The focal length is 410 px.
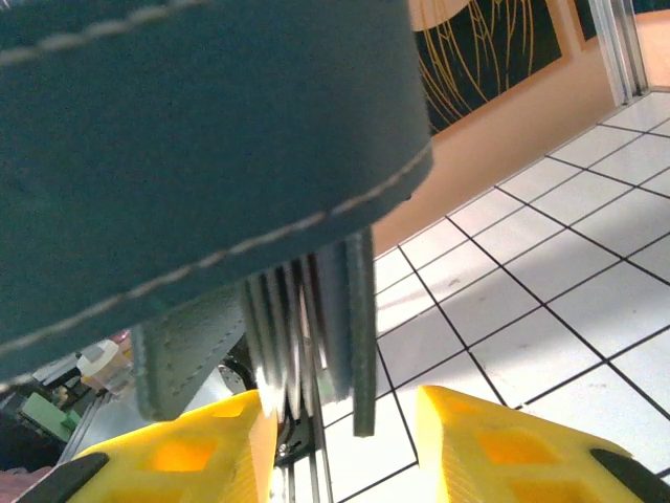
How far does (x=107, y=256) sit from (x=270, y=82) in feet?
0.084

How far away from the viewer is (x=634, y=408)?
336 millimetres

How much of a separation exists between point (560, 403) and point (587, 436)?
36.2 cm

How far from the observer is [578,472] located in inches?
2.24

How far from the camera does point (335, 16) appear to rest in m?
0.043

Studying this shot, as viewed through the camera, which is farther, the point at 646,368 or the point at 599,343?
the point at 599,343

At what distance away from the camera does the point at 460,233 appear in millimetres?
676

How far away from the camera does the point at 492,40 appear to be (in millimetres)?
717

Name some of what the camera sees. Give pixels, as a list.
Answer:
- credit cards [302,314]

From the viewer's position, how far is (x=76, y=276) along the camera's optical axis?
4.4 centimetres

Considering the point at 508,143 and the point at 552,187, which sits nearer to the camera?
the point at 552,187

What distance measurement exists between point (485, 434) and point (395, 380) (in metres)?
0.452

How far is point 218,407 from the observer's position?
0.262ft

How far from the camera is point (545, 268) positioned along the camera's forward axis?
51.1 cm

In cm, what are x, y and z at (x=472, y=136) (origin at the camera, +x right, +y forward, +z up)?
(26.1, 77.8, 22.5)

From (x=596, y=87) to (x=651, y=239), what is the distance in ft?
1.483

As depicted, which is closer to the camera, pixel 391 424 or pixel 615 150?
pixel 391 424

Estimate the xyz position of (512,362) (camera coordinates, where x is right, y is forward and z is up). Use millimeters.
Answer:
(187, 433, -112)
